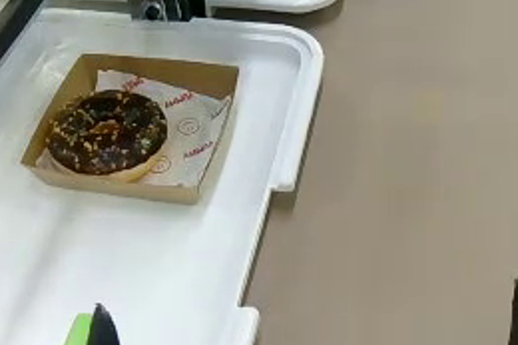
**Would the dark chocolate donut located at x=108, y=130 be too wide for fingers opened to 0.14 metres?
1. No
2. Yes**
1

**For the dark chocolate donut located at x=108, y=130 to end up horizontally centred in the image, which way sideways does it need to move?
1. left
2. right**
2

